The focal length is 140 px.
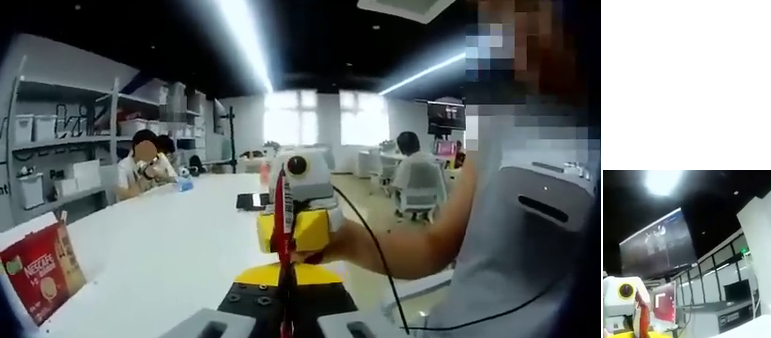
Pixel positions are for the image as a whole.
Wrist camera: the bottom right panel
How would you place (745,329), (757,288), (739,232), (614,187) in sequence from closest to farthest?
(745,329), (614,187), (757,288), (739,232)

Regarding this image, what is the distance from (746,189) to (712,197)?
0.73m

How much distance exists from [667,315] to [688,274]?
4667 mm

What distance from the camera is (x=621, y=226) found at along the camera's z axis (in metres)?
2.50

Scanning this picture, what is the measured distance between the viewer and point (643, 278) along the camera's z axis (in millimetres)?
877

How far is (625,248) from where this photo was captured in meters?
1.01

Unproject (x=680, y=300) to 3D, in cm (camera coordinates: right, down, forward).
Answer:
(-21.3, 175.1, 520.5)

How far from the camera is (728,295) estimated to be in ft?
12.02

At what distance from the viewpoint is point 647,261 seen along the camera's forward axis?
88.1cm

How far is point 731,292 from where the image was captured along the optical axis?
346.2 centimetres

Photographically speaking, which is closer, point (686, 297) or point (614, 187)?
point (614, 187)

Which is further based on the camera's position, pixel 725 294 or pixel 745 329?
pixel 725 294

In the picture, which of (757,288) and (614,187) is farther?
(757,288)

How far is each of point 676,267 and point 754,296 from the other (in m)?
2.21

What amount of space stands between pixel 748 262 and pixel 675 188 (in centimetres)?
182.2

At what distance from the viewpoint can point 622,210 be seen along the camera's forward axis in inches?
84.60

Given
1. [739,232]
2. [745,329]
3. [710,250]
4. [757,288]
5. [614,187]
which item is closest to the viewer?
[745,329]

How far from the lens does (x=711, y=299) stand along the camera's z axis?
4.75 m

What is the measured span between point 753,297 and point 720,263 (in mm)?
2276

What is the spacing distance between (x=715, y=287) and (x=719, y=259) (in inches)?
36.66

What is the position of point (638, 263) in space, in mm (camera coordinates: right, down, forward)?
(-326, 65, 915)

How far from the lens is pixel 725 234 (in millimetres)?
3815

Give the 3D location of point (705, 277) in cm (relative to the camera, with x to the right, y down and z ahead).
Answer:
(68.0, 80.1, 503.4)
